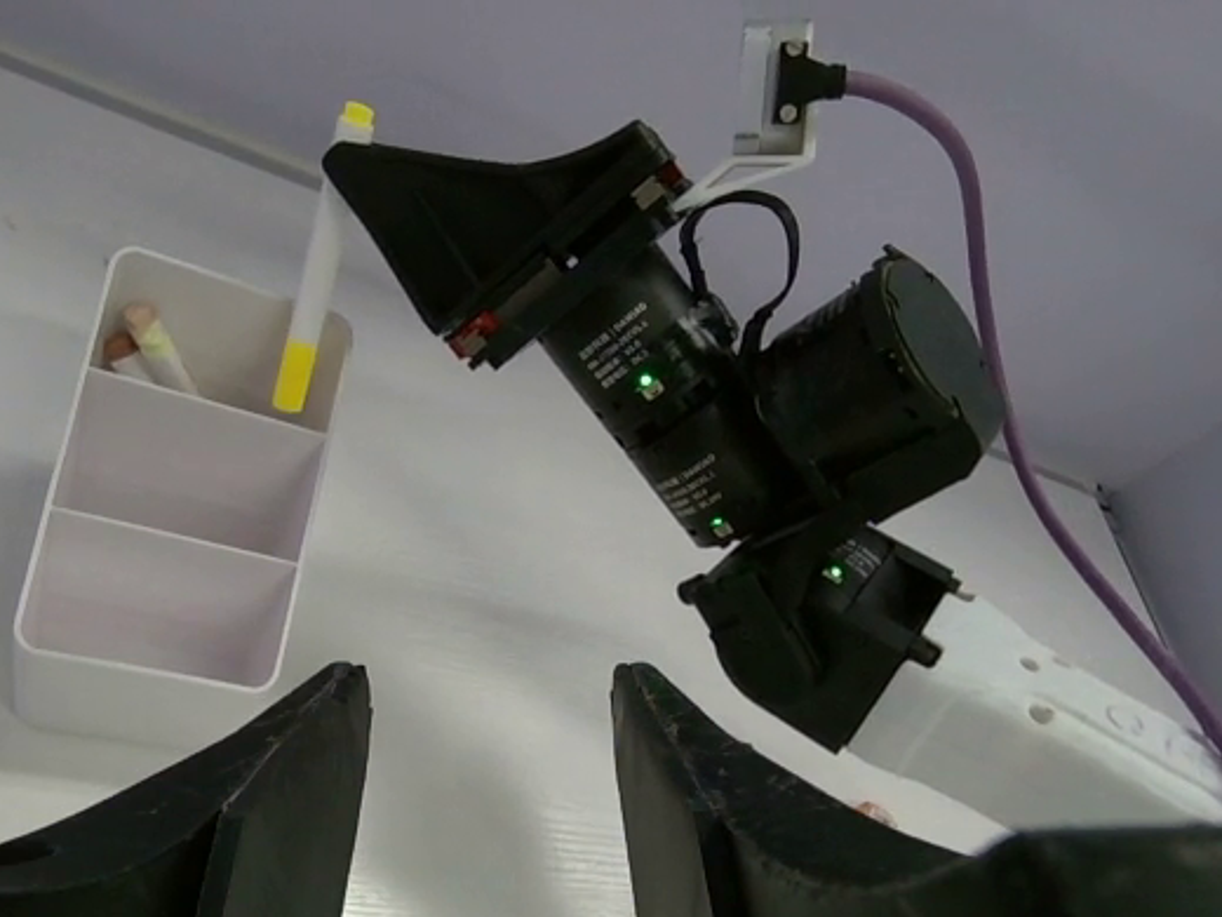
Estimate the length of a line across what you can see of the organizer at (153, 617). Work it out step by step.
Real size: about 19.4 cm
Opposite edges: (122, 738), (241, 283)
Apparent size = sqrt((241 - 122)^2 + (738 - 283)^2) = 470 px
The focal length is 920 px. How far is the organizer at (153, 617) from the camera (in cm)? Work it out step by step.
Distance = focal length * real size / apparent size = 920 * 19.4 / 470 = 38.0 cm
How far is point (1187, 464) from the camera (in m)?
0.938
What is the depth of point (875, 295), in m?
0.278
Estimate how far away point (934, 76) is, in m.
0.633
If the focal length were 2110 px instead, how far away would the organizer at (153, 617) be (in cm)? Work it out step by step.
Distance = focal length * real size / apparent size = 2110 * 19.4 / 470 = 87.1 cm
